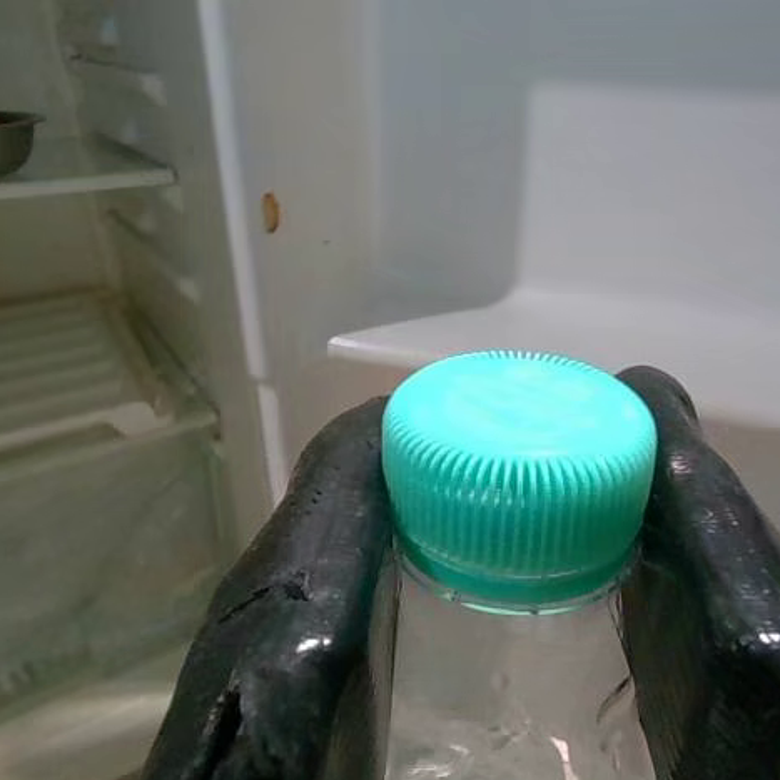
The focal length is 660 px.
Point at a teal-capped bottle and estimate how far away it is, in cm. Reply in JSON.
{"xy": [518, 455], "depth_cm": 6.5}
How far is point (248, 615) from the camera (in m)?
0.06
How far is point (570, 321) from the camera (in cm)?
27.3
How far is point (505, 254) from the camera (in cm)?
29.5
